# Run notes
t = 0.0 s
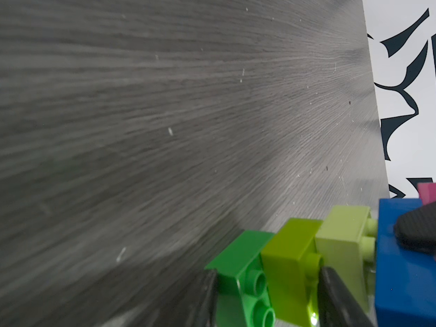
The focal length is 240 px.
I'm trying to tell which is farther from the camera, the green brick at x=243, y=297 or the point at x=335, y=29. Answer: the point at x=335, y=29
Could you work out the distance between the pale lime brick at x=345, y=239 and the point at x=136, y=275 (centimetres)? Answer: ~6.9 centimetres
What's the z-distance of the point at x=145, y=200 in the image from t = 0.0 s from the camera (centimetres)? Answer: Looks like 7.6 centimetres.
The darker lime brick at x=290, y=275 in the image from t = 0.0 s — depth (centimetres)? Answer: 8.1 centimetres from the camera.
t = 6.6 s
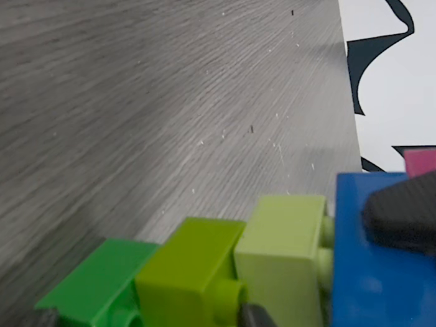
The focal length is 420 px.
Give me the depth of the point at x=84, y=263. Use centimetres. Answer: I'd estimate 9.7 centimetres.
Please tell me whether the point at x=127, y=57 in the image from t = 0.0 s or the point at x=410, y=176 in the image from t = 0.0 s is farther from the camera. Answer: The point at x=410, y=176 in the image from t = 0.0 s, by depth.
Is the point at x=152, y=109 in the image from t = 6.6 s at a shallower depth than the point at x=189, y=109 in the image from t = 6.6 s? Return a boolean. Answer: True
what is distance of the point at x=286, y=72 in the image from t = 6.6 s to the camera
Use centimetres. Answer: Estimated at 28.8 centimetres.
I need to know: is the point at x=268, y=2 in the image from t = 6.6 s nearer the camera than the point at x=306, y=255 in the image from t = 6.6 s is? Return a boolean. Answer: False
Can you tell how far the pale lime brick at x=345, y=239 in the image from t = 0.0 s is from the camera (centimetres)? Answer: I'd say 8.0 centimetres.
